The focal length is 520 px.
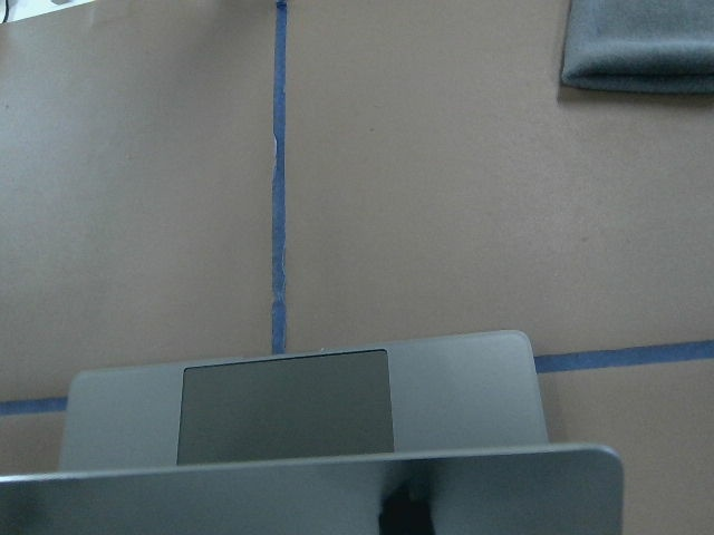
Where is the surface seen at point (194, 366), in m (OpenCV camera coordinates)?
(-0.109, 0.067, 0.343)

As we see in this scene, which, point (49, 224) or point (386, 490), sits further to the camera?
point (49, 224)

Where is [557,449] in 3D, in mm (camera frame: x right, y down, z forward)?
(57, 53, 149)

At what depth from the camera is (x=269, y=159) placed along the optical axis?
1.331ft

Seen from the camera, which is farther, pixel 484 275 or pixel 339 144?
pixel 339 144

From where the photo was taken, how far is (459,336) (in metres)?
0.313

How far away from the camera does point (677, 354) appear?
11.43 inches

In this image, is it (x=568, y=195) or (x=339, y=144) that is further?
(x=339, y=144)

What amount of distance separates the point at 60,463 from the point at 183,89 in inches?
12.26

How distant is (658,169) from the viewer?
333 millimetres

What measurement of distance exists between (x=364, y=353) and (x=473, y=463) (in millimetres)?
172

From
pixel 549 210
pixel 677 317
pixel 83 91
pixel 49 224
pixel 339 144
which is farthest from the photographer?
pixel 83 91

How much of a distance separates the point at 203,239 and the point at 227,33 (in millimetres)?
207

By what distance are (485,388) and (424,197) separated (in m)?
0.138

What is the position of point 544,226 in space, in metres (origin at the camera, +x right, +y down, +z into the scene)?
(0.121, -0.025, 0.336)

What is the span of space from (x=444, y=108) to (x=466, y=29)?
7.8cm

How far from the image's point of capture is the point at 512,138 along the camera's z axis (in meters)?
0.366

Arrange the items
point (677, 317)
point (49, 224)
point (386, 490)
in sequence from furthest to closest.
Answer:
point (49, 224) > point (677, 317) > point (386, 490)

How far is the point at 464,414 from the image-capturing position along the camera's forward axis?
0.295m

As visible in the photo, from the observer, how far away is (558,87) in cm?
37.4

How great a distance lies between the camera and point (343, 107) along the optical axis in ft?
1.342

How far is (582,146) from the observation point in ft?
1.153

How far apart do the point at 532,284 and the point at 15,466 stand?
369 millimetres
